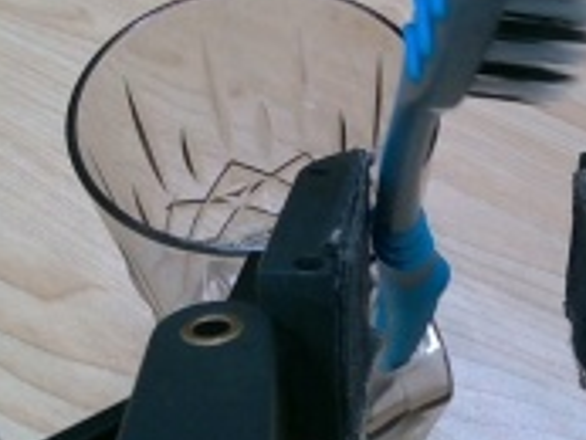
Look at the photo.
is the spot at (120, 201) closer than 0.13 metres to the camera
No.
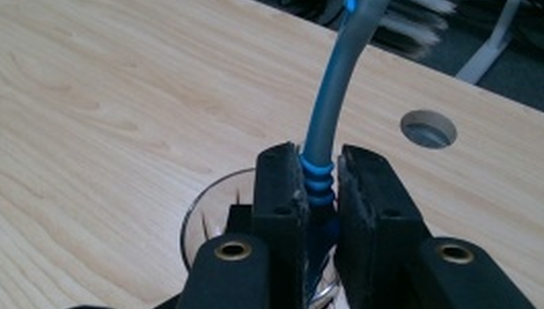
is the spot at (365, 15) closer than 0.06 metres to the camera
No.
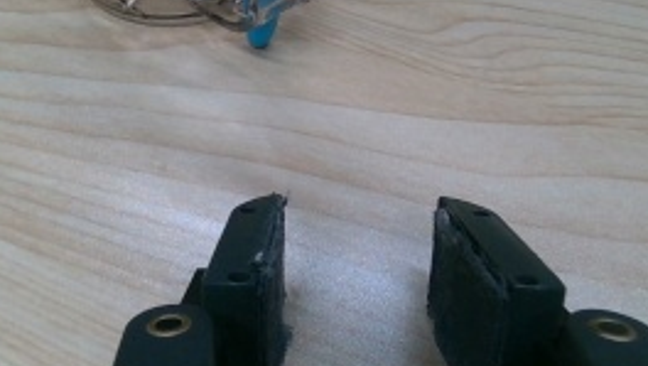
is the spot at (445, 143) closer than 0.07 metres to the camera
No.
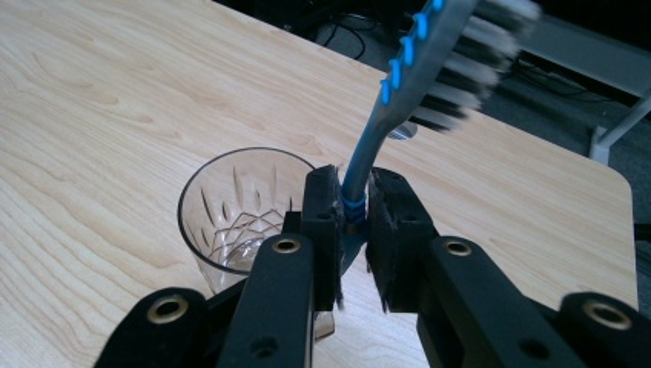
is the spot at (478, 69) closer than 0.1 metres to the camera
Yes.
